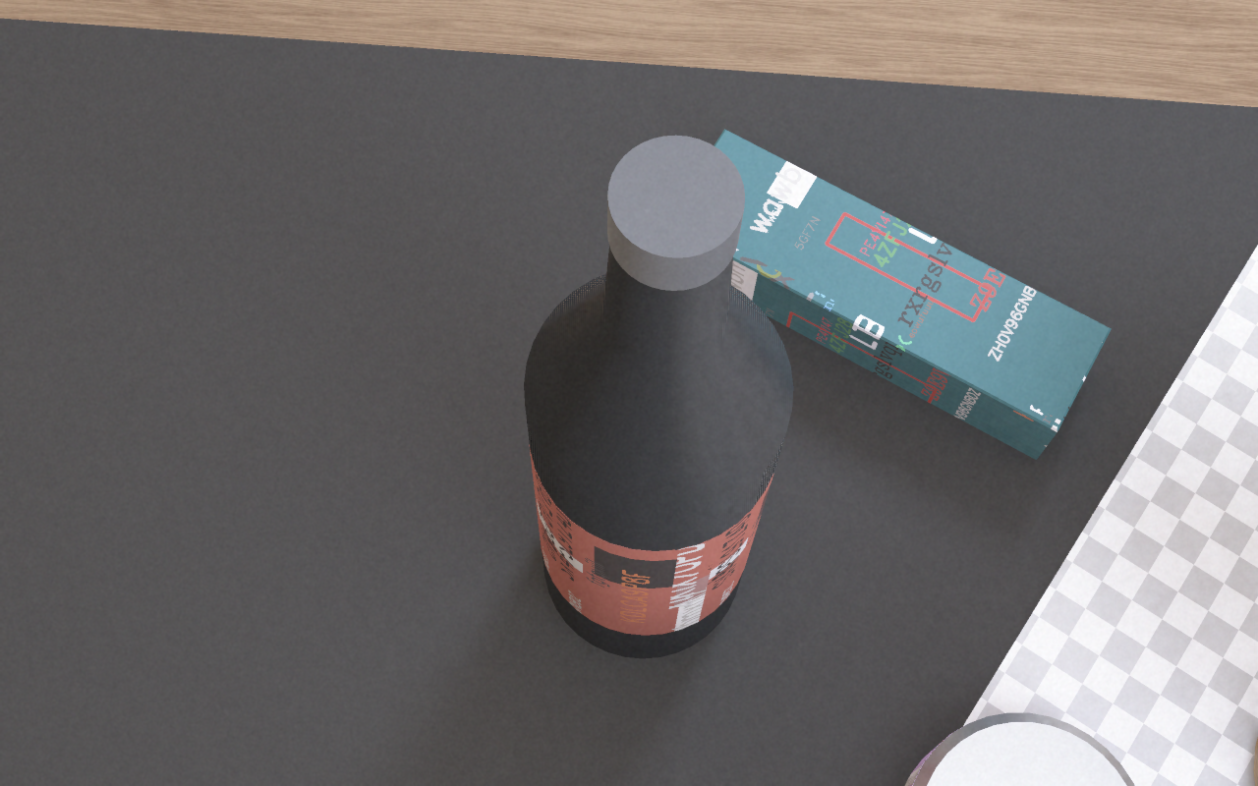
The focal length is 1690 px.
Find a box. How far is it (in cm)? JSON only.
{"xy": [907, 304], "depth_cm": 65.2}
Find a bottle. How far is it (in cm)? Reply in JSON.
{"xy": [657, 412], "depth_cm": 43.3}
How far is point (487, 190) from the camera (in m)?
0.705
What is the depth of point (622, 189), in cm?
36.8
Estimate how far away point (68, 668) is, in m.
0.631
